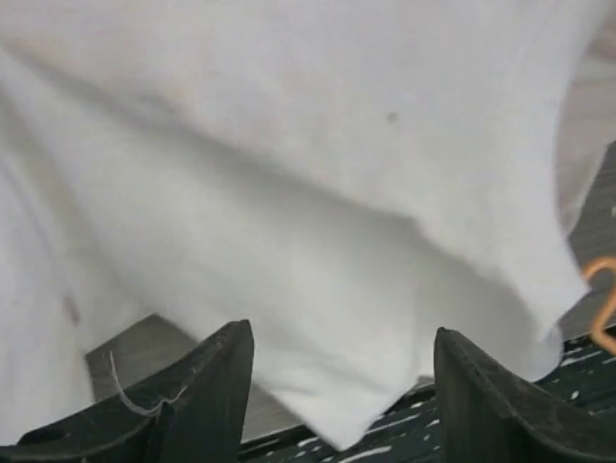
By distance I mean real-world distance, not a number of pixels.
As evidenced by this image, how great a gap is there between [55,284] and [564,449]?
317 millimetres

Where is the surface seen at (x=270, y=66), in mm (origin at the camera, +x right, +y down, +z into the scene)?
(-12, -53, 185)

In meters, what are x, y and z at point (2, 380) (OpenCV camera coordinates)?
(-0.179, 0.088, 0.329)

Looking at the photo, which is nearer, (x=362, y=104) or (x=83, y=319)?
(x=362, y=104)

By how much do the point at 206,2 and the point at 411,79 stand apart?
0.070 metres

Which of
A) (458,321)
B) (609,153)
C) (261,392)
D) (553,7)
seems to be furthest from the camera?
(609,153)

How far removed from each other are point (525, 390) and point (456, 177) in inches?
4.51

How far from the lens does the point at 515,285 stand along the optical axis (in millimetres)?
207

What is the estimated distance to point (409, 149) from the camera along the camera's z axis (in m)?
0.195

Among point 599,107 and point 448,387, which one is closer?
point 448,387

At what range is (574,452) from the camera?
0.062m

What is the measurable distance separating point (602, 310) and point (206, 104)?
395 millimetres

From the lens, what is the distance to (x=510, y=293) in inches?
8.33

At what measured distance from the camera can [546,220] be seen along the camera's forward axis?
0.200m

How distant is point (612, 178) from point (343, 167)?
0.368 metres

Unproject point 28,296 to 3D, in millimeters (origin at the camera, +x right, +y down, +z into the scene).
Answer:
(-161, 38, 327)

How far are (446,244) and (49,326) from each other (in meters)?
0.245

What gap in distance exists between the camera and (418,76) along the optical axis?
0.187m

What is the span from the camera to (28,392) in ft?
1.075

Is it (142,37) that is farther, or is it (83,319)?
(83,319)

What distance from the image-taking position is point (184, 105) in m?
0.190

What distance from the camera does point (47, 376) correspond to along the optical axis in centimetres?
33.0

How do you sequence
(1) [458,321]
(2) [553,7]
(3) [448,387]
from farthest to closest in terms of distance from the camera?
(1) [458,321] → (2) [553,7] → (3) [448,387]
